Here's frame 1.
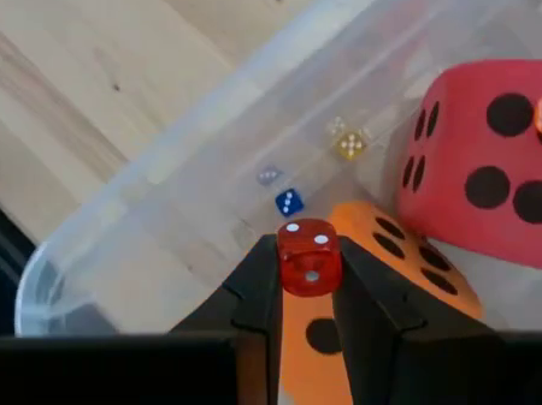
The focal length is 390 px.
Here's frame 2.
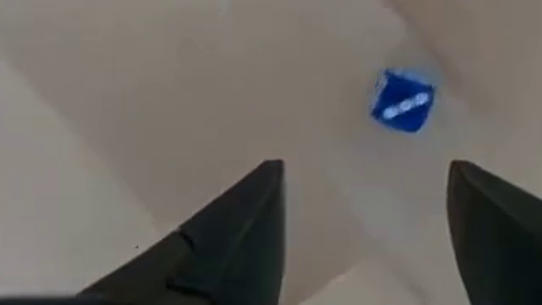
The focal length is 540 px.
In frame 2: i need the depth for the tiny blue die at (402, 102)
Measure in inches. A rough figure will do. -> About 6 in
